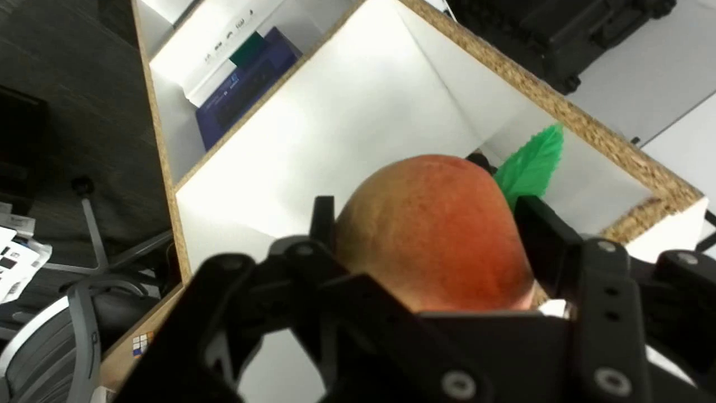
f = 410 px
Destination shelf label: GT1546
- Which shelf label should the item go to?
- GT1546
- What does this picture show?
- A black gripper holds a peach with a green leaf in front of white shelving with bare chipboard edges.
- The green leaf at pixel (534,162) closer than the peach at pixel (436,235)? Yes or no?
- no
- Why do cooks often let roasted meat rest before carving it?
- Resting helps the meat keep more of its juices when it is cut.
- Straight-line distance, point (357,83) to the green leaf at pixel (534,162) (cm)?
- 29.6 cm
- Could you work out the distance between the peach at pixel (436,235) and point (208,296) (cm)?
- 7.4 cm
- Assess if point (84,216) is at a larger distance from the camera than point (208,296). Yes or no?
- yes
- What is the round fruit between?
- The black gripper fingers
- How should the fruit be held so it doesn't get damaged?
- Gently, without squeezing hard
